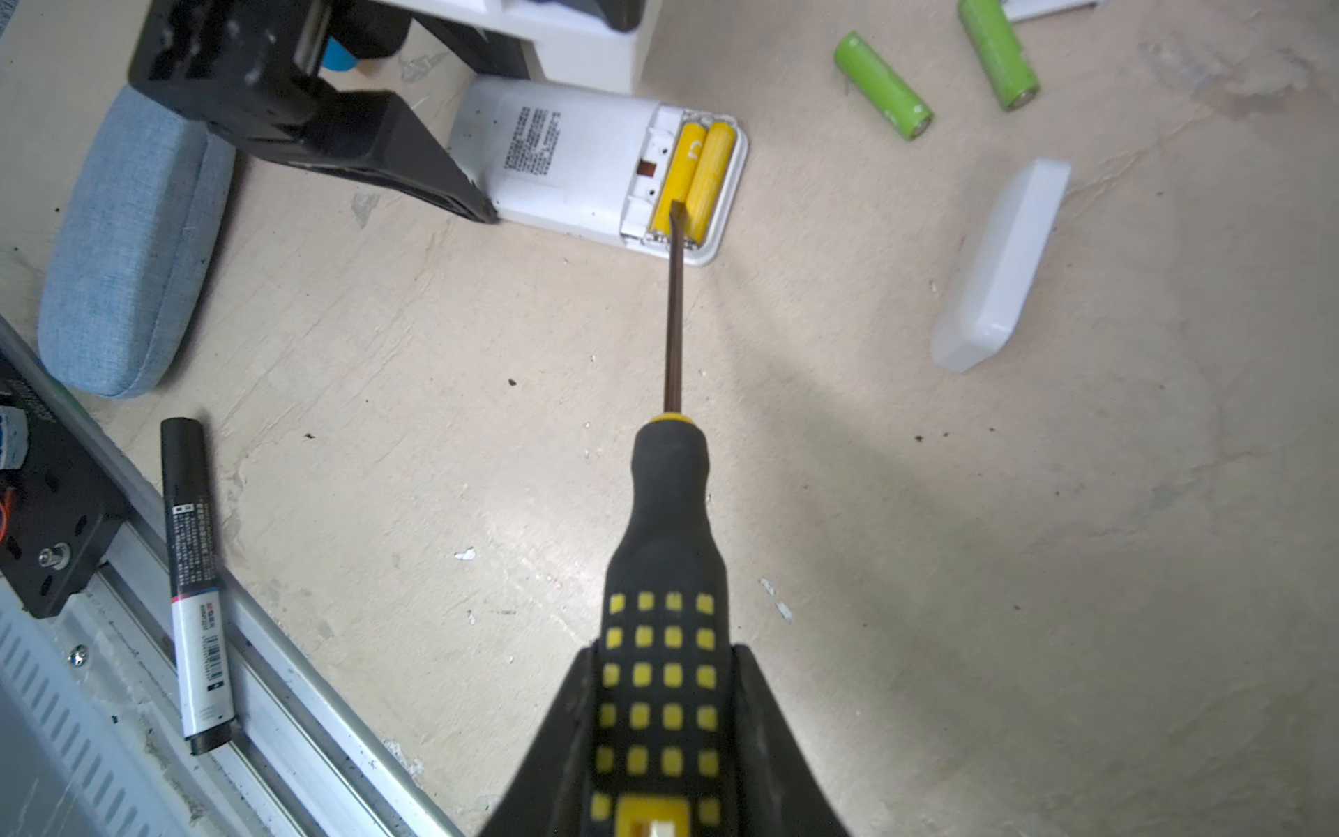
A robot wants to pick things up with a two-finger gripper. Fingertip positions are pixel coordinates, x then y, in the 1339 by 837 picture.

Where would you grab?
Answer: [[166, 596], [255, 583]]

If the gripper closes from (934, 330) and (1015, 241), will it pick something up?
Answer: No

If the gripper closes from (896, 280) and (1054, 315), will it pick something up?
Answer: Yes

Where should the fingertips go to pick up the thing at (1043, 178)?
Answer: [[916, 269], [1036, 304]]

